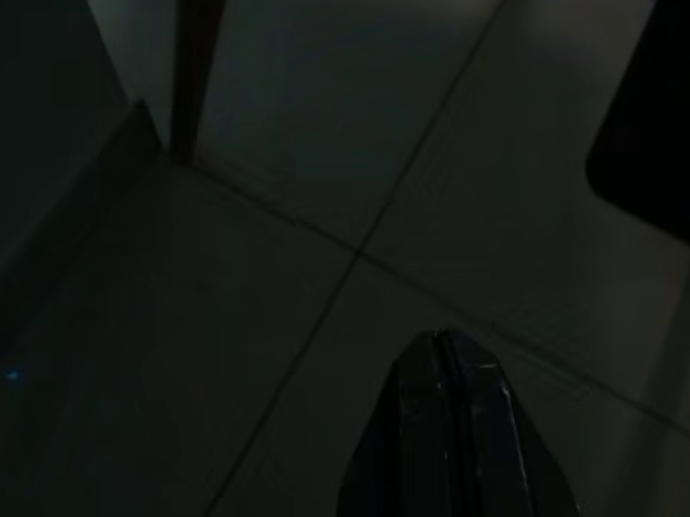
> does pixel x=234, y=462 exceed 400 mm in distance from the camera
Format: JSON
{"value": true}
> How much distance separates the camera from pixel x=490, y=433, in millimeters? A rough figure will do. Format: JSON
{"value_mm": 76}
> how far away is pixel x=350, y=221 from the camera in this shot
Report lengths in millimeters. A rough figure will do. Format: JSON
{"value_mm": 728}
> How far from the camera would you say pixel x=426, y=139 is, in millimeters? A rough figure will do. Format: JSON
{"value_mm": 777}
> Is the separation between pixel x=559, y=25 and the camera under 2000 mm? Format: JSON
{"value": true}
